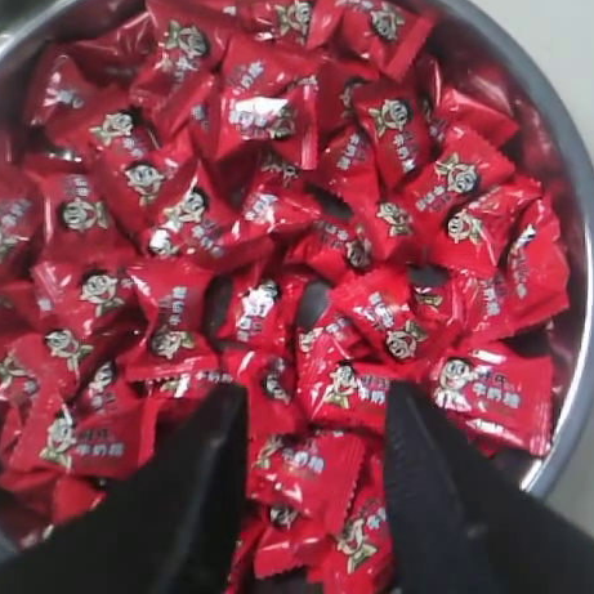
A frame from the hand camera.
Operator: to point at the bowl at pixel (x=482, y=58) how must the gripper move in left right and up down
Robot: 5.9 centimetres to the right, then 5.9 centimetres up
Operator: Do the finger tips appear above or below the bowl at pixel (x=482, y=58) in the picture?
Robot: below
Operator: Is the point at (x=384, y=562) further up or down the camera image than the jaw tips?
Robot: down
